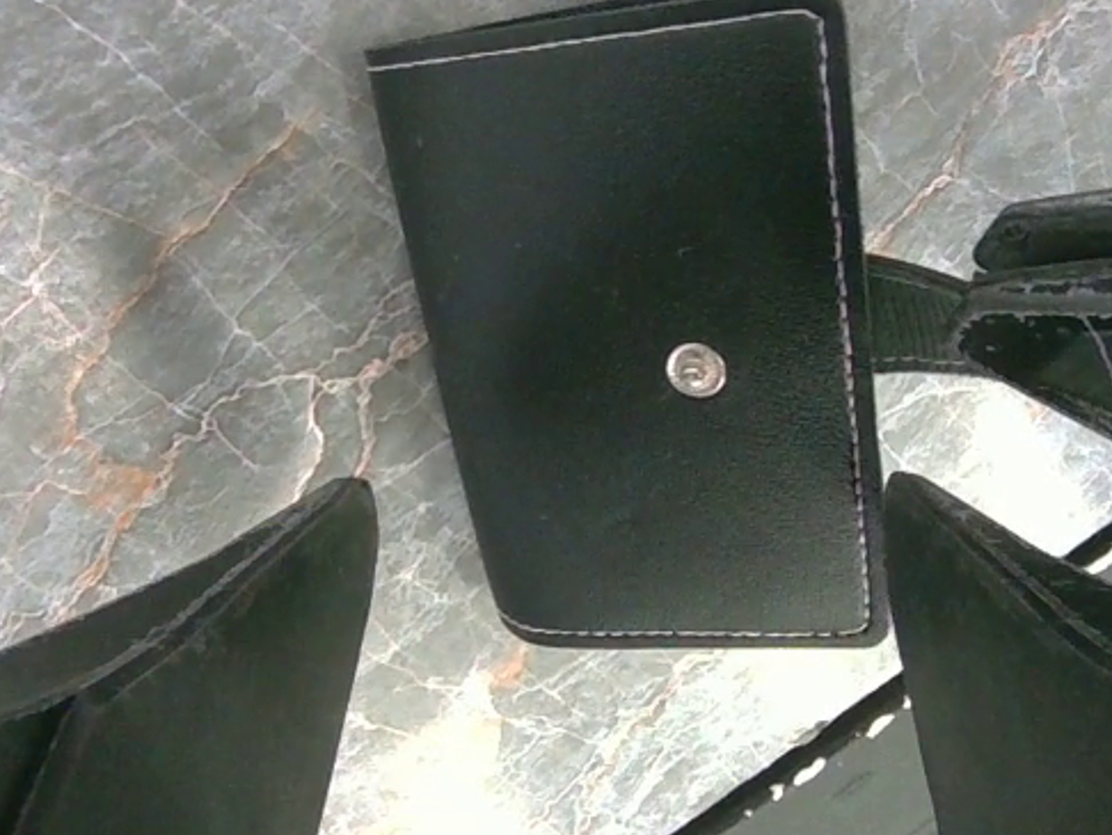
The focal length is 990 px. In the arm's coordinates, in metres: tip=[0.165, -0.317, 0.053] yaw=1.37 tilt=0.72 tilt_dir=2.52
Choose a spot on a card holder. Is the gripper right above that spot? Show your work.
Card holder: at (618, 133)
Where the gripper would land: (602, 479)
Gap right in the picture ~ 0.000 m
Gap up in the picture ~ 0.054 m
Picture right, in the arm's axes = (cos(yaw), sin(yaw)) = (cos(1.37), sin(1.37)) = (0.199, 0.980)
Picture up, in the arm's axes = (-sin(yaw), cos(yaw)) = (-0.980, 0.199)
Move = gap right * picture right + gap up * picture up = 0.000 * (0.199, 0.980) + 0.054 * (-0.980, 0.199) = (-0.053, 0.011) m
Goal = tip + move = (0.165, -0.317) + (-0.053, 0.011) = (0.112, -0.306) m
Length of the move = sqrt((-0.053)**2 + 0.011**2) = 0.054 m
Lined up (within 0.02 m)? 0.054 >= 0.02, so no
